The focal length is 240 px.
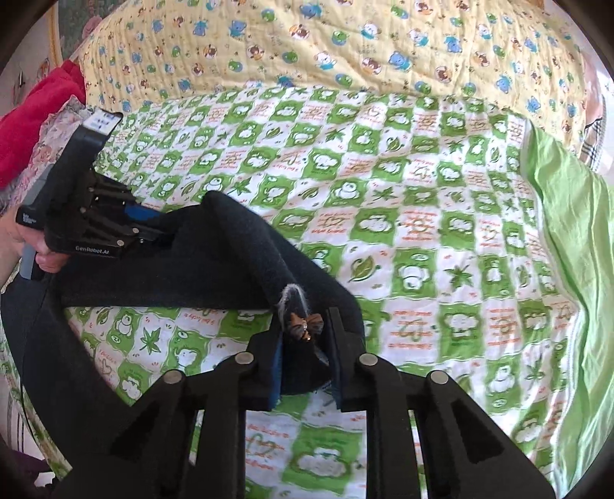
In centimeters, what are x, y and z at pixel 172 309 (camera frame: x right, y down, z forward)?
(-12.0, 5.1, 18.6)

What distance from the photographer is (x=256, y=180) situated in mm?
270

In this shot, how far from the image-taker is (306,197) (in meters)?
0.254

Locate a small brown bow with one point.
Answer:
[305, 324]

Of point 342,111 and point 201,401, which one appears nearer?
point 201,401

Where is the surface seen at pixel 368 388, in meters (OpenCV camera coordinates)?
(0.021, 0.045, 0.068)

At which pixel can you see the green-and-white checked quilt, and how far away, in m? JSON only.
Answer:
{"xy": [422, 215], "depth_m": 0.207}

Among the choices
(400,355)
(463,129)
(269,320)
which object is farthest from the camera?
(463,129)

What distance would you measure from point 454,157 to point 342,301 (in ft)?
0.812

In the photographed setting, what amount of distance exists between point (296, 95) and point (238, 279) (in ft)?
0.986

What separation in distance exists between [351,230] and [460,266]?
0.105m

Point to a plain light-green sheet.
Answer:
(572, 238)

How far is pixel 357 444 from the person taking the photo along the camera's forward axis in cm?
10.6

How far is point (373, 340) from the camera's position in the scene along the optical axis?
5.93 inches

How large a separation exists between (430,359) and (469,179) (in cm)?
22.6

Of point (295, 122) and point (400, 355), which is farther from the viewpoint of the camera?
point (295, 122)

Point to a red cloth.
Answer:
[35, 119]

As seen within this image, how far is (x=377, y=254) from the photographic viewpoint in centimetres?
19.3

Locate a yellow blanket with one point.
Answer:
(345,42)

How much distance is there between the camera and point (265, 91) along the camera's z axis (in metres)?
0.319

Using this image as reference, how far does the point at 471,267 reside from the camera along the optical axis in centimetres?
17.0

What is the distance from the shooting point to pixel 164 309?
0.186 metres
